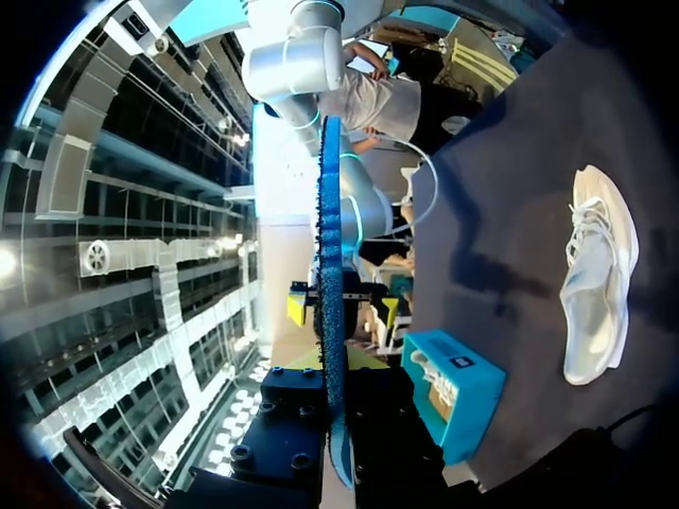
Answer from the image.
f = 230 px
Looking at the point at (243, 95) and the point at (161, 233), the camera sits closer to the point at (161, 233).
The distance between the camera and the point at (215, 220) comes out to 6.05 m.
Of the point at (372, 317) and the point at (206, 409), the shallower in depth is the point at (372, 317).
